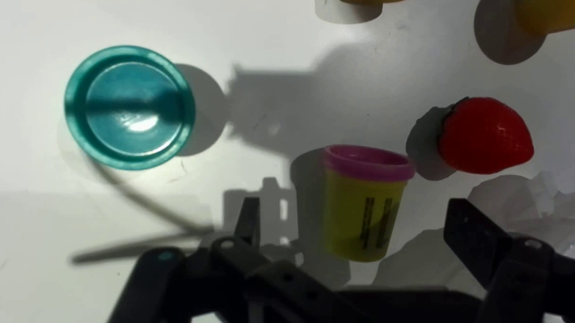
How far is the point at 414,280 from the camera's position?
238mm

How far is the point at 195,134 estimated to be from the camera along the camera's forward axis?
0.204 meters

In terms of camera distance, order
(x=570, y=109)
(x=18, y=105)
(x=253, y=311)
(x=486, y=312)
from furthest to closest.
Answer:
(x=570, y=109), (x=18, y=105), (x=253, y=311), (x=486, y=312)

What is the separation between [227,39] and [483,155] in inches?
6.14

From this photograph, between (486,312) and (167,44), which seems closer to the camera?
(486,312)

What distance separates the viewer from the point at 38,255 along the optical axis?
20.0 centimetres

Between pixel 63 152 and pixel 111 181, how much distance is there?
3.0 cm

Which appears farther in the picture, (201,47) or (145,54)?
(201,47)

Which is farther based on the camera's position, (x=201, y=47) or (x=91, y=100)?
(x=201, y=47)

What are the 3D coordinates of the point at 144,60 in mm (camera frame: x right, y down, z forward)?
(-61, -43, 148)

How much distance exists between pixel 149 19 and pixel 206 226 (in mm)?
122

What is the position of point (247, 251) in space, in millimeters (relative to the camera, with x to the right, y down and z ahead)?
(-13, 29, 111)

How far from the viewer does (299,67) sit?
207 millimetres

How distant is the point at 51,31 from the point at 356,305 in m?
0.203

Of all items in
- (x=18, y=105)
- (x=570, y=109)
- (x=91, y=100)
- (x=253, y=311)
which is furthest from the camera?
(x=570, y=109)

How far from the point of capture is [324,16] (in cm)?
20.6

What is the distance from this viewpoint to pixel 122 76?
0.148m

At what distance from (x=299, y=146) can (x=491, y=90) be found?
0.132 m

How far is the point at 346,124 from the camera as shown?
216 millimetres

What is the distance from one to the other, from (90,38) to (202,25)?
6.0 cm

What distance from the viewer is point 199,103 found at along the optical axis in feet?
0.661

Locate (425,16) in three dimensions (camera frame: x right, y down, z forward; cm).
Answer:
(8.5, -9.0, 21.5)

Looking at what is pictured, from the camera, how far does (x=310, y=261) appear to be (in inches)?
8.80
